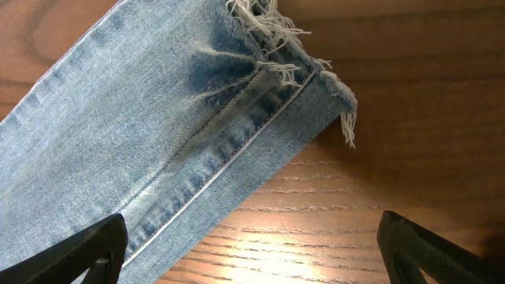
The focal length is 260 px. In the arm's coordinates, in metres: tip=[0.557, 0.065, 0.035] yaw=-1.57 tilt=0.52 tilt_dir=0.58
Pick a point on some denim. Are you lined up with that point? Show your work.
Denim: pixel (169, 114)
Spot straight below the gripper: (273, 207)
Gap right in the image: about -0.062 m
Gap up in the image: about 0.050 m
Image right, in the arm's axes = (cos(yaw), sin(yaw)) = (cos(-1.57), sin(-1.57)) = (0.001, -1.000)
Image up, in the arm's axes = (-sin(yaw), cos(yaw)) = (1.000, 0.001)
Move = gap right * image right + gap up * image up = -0.062 * (0.001, -1.000) + 0.050 * (1.000, 0.001) = (0.050, 0.062) m
New position = tip + move = (0.557, 0.065) + (0.050, 0.062) = (0.607, 0.127) m
Distance to move = sqrt(0.050^2 + 0.062^2) = 0.080 m
Lined up (within 0.02 m)? 0.080 >= 0.02, so no
